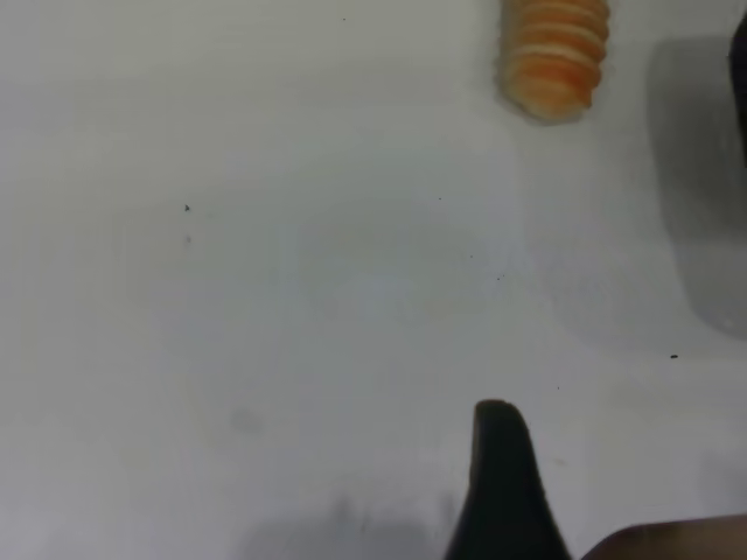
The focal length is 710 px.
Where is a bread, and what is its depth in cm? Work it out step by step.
Pixel: (553, 49)
Endpoints: (500, 60), (601, 60)
Apparent size = 601 - 500 = 101 px
Physical size ≈ 6.0 cm
Distance = focal length × physical size / apparent size = 710 × 6.0 / 101 = 42.2 cm
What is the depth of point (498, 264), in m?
0.426
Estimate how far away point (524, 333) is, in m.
0.413
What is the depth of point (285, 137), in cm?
45.1
